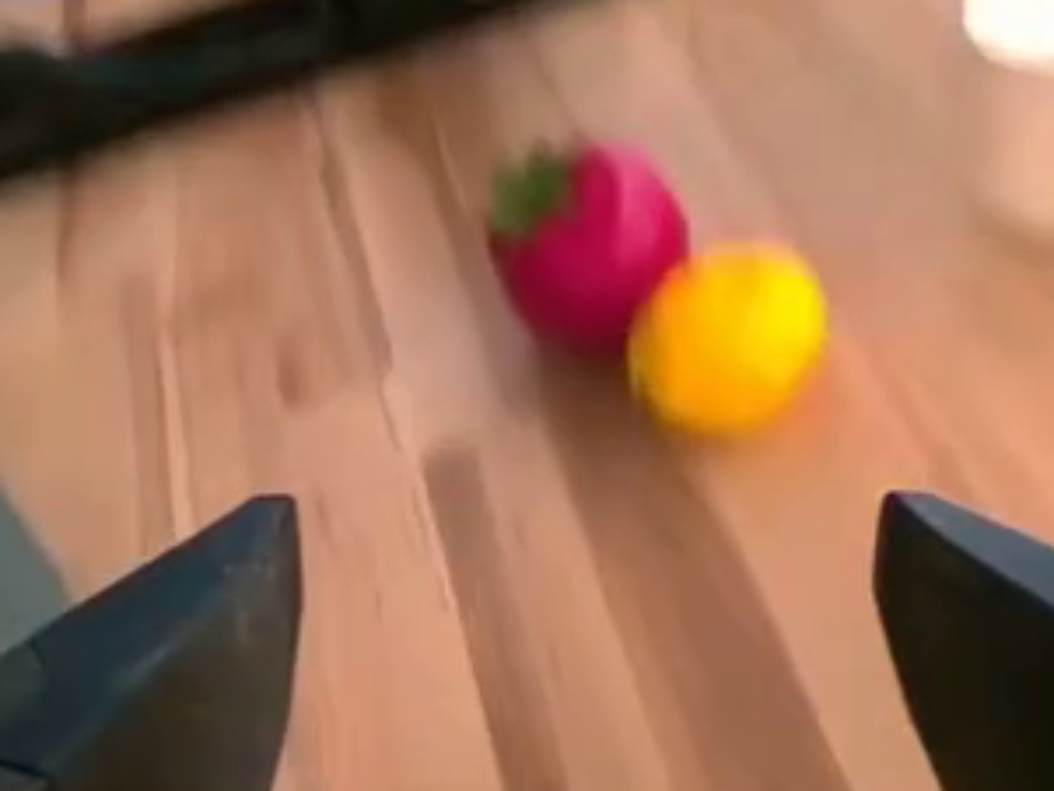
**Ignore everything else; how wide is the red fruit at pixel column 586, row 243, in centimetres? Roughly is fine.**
6 cm

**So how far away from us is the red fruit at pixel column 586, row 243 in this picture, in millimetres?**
357 mm

